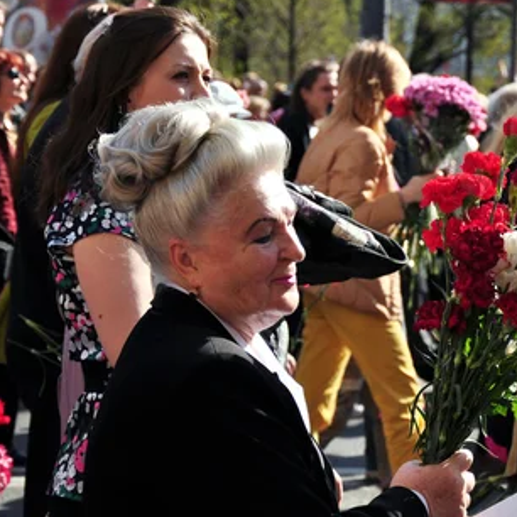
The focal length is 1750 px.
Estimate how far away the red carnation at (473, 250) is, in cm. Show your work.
Edge pixels: (449, 247), (502, 247)
True size ≈ 11.0 cm
Size in pixels = 502 - 449 = 53 px
Distance = focal length × true size / size in pixels = 1750 × 11.0 / 53 = 363.2 cm
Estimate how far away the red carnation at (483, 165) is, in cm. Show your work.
Edge pixels: (464, 157), (501, 171)
True size ≈ 9.0 cm
Size in pixels = √((501 - 464)² + (171 - 157)²) = 40 px
Distance = focal length × true size / size in pixels = 1750 × 9.0 / 40 = 393.8 cm
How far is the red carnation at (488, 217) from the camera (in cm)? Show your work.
Edge pixels: (468, 216), (509, 216)
True size ≈ 8.9 cm
Size in pixels = 509 - 468 = 41 px
Distance = focal length × true size / size in pixels = 1750 × 8.9 / 41 = 379.9 cm
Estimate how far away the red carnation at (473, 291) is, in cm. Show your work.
Edge pixels: (453, 289), (494, 289)
True size ≈ 8.4 cm
Size in pixels = 494 - 453 = 41 px
Distance = focal length × true size / size in pixels = 1750 × 8.4 / 41 = 358.5 cm
